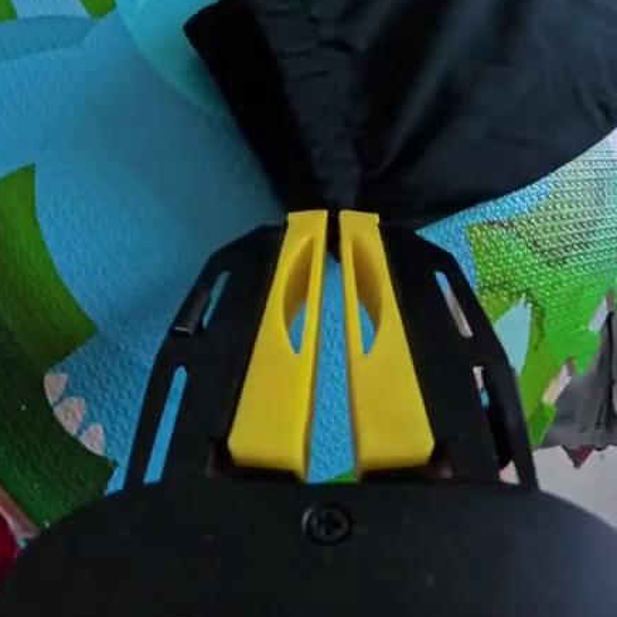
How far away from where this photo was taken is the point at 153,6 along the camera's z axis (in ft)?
0.66

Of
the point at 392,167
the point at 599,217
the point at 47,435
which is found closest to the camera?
the point at 47,435

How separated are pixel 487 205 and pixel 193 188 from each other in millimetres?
195

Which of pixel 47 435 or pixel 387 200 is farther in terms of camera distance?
pixel 387 200

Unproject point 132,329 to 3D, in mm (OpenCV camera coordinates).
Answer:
(-92, 14, 200)

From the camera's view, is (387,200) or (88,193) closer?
(88,193)

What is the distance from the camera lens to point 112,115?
0.20 meters

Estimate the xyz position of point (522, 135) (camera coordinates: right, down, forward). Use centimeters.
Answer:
(16.1, -12.3, 25.0)

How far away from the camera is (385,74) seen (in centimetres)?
22.1

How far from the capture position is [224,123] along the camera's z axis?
212 millimetres

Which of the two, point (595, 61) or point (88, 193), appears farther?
point (595, 61)

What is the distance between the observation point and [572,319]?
0.28 meters

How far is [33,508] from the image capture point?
0.18 metres

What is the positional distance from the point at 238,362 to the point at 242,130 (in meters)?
0.17

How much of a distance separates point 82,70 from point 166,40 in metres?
0.06

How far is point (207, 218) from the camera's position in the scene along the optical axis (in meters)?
0.21

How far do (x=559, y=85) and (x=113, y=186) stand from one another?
348 mm

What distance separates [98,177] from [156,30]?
0.10 m

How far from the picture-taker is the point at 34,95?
0.609 ft

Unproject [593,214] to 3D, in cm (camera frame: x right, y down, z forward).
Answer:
(24.1, -6.7, 27.7)

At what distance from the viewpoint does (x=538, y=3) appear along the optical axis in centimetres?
24.7

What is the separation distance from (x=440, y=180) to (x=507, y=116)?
8.5 cm

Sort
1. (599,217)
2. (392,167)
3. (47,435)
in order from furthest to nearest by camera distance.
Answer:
1. (599,217)
2. (392,167)
3. (47,435)
